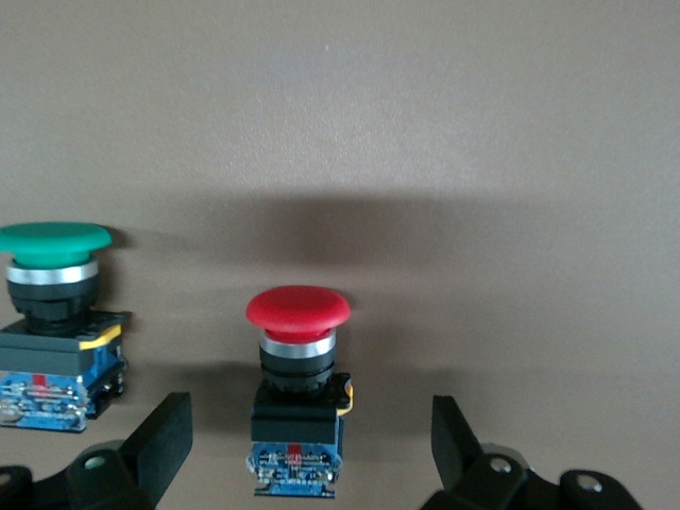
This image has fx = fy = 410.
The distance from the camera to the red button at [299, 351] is 15 cm.
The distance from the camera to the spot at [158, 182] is 17 cm.
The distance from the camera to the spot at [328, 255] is 17 cm.
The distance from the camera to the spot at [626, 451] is 18 cm.
